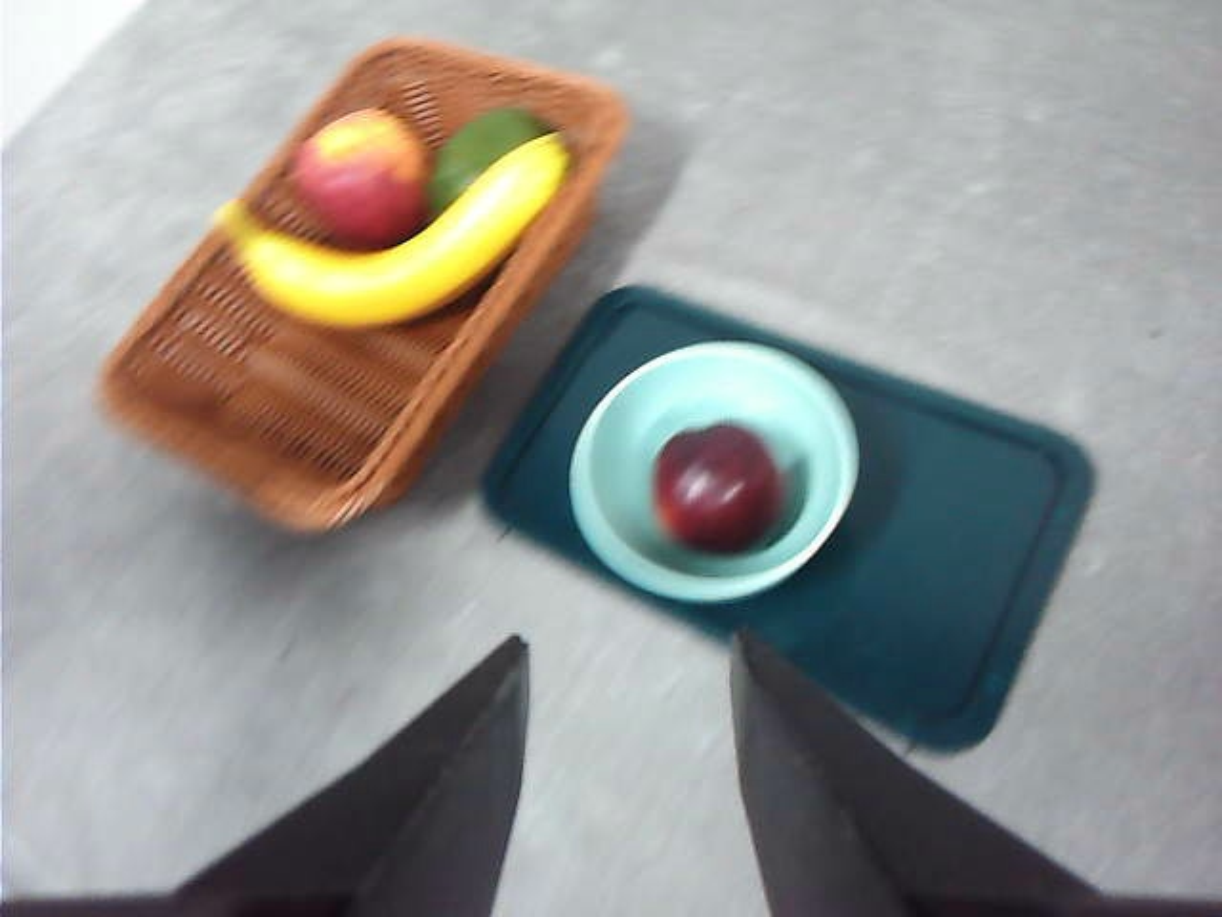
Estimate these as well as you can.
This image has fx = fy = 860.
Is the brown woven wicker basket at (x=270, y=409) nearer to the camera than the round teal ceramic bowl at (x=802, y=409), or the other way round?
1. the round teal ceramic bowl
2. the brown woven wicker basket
1.
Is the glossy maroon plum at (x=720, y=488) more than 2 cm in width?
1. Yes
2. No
1.
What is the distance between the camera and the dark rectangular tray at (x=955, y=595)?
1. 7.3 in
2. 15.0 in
2.
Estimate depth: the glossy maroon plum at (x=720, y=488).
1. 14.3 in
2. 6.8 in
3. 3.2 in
1.
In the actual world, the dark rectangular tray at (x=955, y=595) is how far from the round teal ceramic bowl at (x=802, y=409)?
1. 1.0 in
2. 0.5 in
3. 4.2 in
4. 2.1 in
3.
